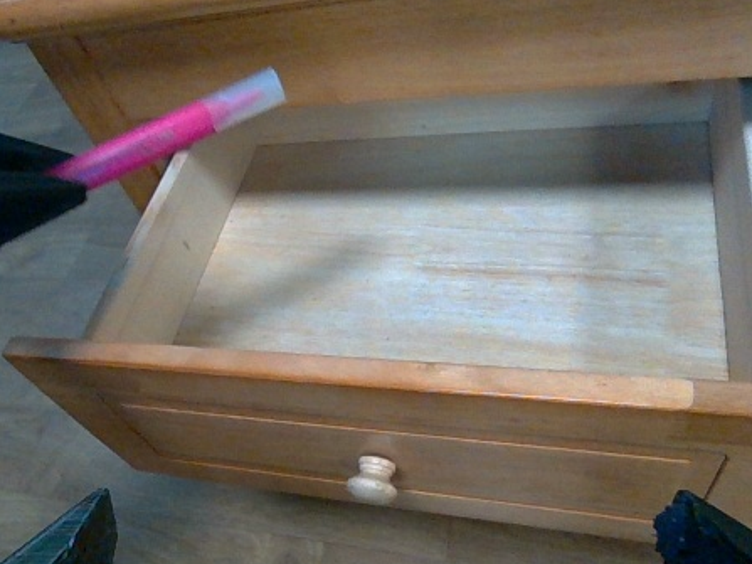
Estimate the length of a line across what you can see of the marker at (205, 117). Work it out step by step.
Real size ≈ 10.6 cm
Endpoints: (66, 181), (282, 83)
Size in the image = √((282 - 66)² + (181 - 83)²) = 237 px
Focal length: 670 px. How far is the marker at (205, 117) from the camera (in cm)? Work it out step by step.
Depth = focal length × real size / size in the image = 670 × 10.6 / 237 = 30.0 cm
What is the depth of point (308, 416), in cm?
30.8
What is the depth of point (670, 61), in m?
0.306
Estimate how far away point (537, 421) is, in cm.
26.0
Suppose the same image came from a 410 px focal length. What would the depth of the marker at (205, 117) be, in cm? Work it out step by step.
Depth = focal length × real size / size in the image = 410 × 10.6 / 237 = 18.3 cm
